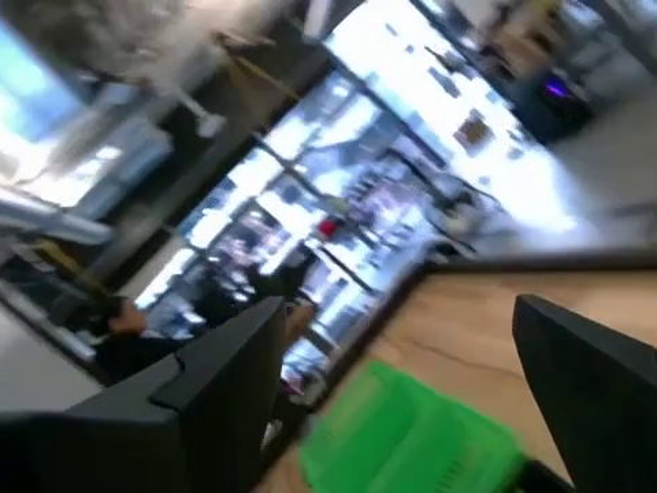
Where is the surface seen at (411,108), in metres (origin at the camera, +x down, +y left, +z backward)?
(-0.906, -0.549, -2.901)

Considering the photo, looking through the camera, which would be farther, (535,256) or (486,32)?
(486,32)

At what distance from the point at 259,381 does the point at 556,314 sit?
0.200ft

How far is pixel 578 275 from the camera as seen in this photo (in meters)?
0.451

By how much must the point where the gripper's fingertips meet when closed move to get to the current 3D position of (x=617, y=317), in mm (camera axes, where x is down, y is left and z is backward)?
(42, -228, -254)

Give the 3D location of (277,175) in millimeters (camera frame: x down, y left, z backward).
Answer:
(-451, 320, -2898)

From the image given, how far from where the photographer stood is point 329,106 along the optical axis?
2921mm

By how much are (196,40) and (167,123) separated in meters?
0.545

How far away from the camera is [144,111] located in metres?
2.766

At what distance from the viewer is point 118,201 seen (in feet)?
9.696

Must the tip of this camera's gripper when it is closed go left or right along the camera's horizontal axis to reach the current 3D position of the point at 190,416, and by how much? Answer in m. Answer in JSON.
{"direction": "left", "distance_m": 0.038}

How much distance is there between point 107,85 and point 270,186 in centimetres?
105.4

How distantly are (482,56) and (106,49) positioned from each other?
7.061 feet

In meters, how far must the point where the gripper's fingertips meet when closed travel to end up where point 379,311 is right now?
0.789

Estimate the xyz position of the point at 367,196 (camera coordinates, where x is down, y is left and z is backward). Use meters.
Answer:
(-0.324, -0.258, -2.892)

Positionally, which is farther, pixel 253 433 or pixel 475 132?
pixel 475 132

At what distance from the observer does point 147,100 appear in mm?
2750

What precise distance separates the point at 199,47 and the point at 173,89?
0.306m

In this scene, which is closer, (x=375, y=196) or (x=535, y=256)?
(x=535, y=256)

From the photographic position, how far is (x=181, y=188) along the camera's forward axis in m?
2.944

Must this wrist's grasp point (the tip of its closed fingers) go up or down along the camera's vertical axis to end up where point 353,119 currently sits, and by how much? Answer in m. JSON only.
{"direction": "up", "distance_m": 0.847}

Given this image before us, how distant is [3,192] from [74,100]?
72.2cm

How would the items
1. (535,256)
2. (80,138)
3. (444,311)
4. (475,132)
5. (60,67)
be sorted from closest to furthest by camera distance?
(535,256)
(444,311)
(60,67)
(80,138)
(475,132)

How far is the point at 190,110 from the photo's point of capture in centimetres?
293.3

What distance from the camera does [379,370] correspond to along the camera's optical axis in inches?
21.98

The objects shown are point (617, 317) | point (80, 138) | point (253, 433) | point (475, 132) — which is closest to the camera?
point (253, 433)

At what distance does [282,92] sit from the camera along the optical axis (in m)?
2.920
